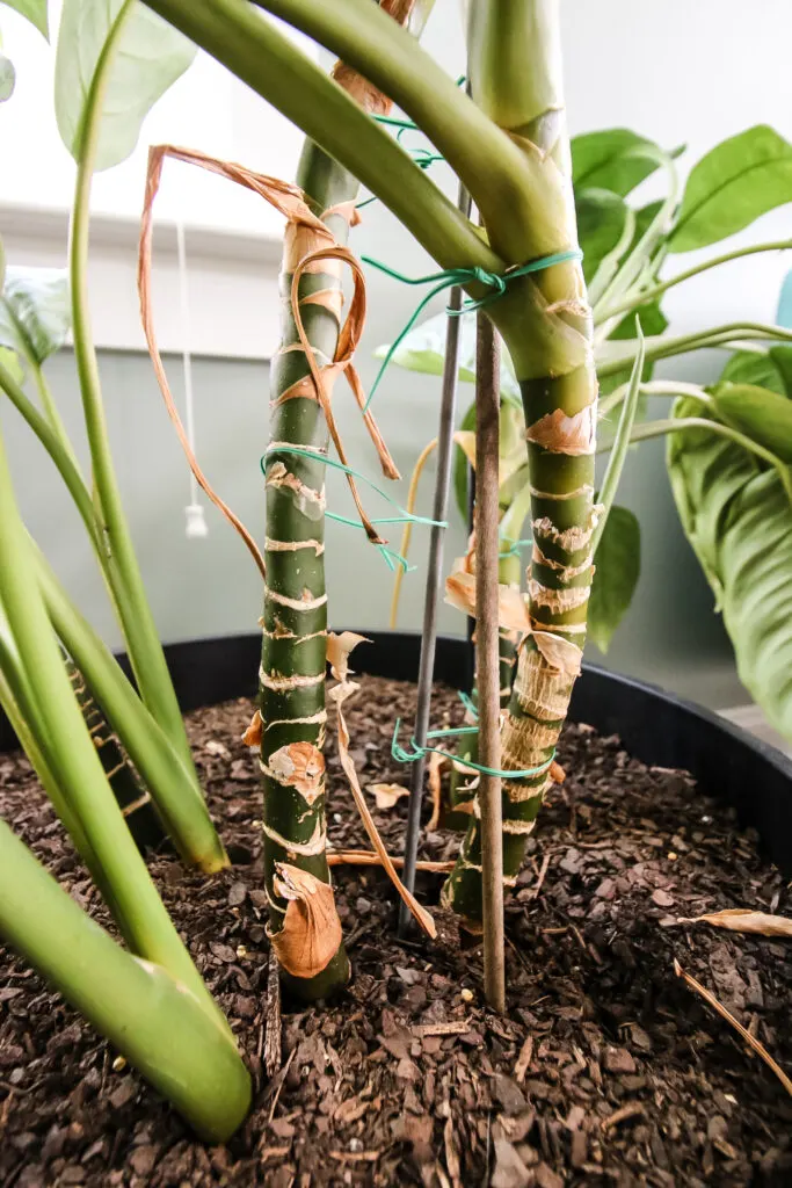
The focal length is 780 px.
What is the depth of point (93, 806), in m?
0.298
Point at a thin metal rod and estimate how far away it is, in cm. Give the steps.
Location: (435, 591)
Endpoints: (405, 935), (464, 193)
Apparent size = √((464 - 405)² + (935 - 193)²) = 744 px
True size ≈ 36.1 cm
Distance from the camera = focal length × true size / apparent size = 780 × 36.1 / 744 = 37.8 cm
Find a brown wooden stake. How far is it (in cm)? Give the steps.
Location: (491, 651)
Endpoints: (481, 313), (500, 1012)
Apparent size = √((500 - 481)² + (1012 - 313)²) = 699 px
True size ≈ 30.3 cm
Distance from the camera = focal length × true size / apparent size = 780 × 30.3 / 699 = 33.8 cm
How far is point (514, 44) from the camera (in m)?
0.262
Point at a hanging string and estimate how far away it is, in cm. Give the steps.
Location: (188, 388)
Endpoints: (179, 218), (197, 537)
Apparent size = √((197 - 179)² + (537 - 218)²) = 320 px
True size ≈ 28.6 cm
Distance from the camera = focal length × true size / apparent size = 780 × 28.6 / 320 = 69.7 cm
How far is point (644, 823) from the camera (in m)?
0.556
